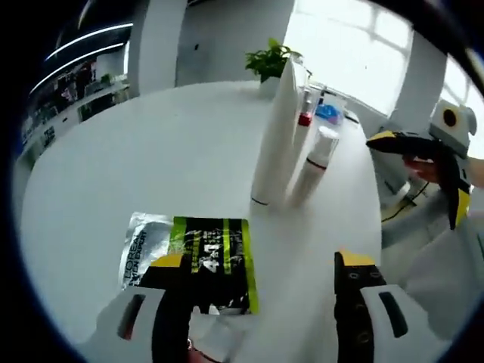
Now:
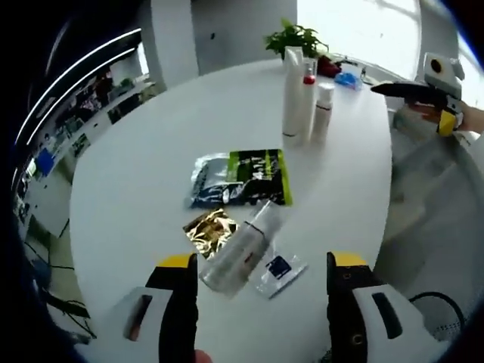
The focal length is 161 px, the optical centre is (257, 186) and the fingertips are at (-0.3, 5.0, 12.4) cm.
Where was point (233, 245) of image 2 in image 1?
out of view
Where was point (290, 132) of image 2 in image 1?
[263, 199]
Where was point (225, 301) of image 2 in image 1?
out of view
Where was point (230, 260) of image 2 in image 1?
out of view
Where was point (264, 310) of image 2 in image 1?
out of view
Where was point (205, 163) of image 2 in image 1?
[141, 228]
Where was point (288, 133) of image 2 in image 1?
[260, 200]
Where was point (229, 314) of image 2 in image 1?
out of view
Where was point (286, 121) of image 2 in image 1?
[261, 180]
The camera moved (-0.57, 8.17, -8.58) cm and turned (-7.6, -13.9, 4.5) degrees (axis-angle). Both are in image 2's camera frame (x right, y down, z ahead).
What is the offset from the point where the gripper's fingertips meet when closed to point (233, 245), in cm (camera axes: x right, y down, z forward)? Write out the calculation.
Match in image 1: out of view, so can't triangulate
Depth ~ 15.7 cm
Right of the camera ~ -2.5 cm
Down from the camera ~ 6.1 cm
Offset = (right, down, depth) - fingertips = (-2.5, 6.1, 15.7) - (-0.3, 5.0, 12.4) = (-2.2, 1.1, 3.3) cm
Between the fingers? no
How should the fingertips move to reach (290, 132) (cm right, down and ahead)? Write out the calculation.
Match in image 1: (263, 199)
Lens distortion: too large to triangulate
Depth ~ 26.2 cm
Right of the camera ~ 5.7 cm
Down from the camera ~ -9.3 cm
Offset = (right, down, depth) - fingertips = (5.7, -9.3, 26.2) - (-0.3, 5.0, 12.4) = (6.0, -14.3, 13.8) cm
Between the fingers? no
